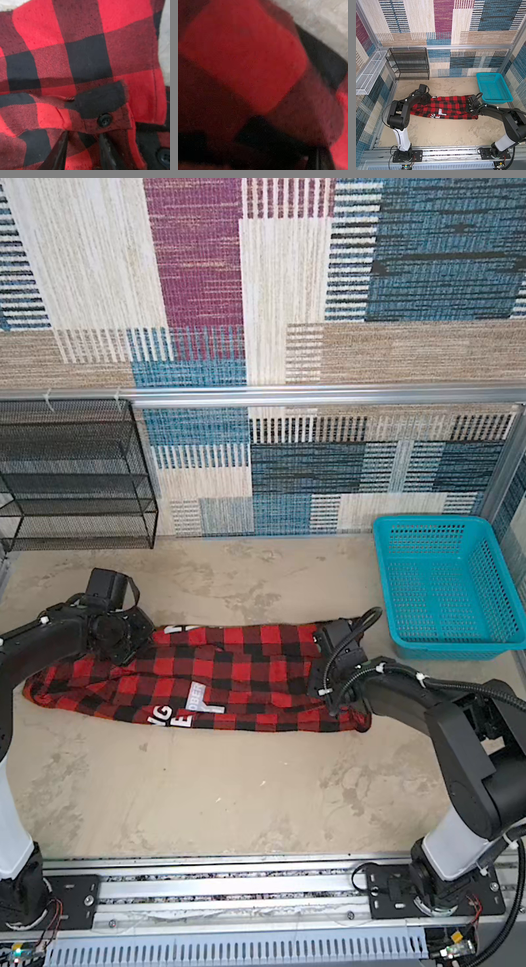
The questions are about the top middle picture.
Q1. What is the Euclidean distance between the surface at 305,35 and the surface at 340,2?
A1. approx. 0.029 metres

Q2. How far apart are the surface at 335,158 and the surface at 347,5 in real space, point to point?
A2. approx. 0.086 metres

Q3. Tell me whether the surface at 335,158 is closer to the camera than the surface at 327,165. (yes/no)
A3. no

Q4. Tell me how far into the scene the surface at 340,2 sits, measured from the camera.
A4. approx. 0.099 metres

Q5. How much is the distance from the surface at 327,165 to the surface at 341,146?
A5. approx. 0.036 metres

Q6. camera to the surface at 343,109 distance pls
A6. approx. 0.108 metres

Q7. How far away does the surface at 347,5 sit from the point where this was shot?
A7. approx. 0.101 metres

